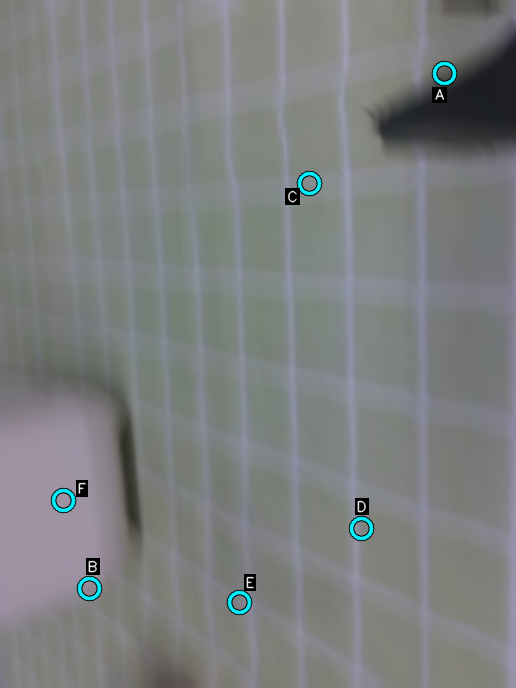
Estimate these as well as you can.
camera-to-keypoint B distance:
438 mm
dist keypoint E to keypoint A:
318 mm
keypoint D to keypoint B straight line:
211 mm
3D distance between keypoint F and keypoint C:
258 mm
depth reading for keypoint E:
407 mm
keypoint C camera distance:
306 mm
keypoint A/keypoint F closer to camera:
keypoint A
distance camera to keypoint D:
320 mm
